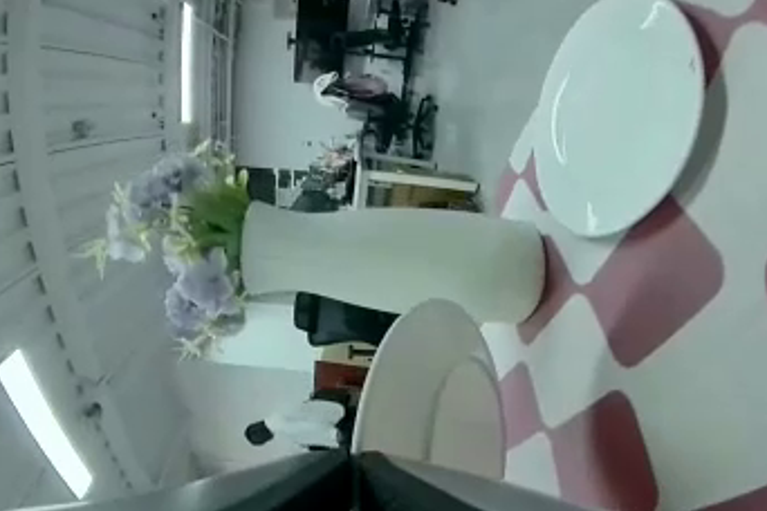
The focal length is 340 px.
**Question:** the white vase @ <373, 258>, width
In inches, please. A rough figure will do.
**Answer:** 3 in.

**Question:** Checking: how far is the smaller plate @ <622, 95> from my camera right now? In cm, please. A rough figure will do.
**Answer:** 14 cm.

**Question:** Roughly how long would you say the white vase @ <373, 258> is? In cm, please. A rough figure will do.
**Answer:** 23 cm.

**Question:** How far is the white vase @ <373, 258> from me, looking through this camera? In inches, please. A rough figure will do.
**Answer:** 10 in.

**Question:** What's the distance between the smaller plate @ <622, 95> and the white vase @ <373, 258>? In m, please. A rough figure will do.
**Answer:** 0.19 m.

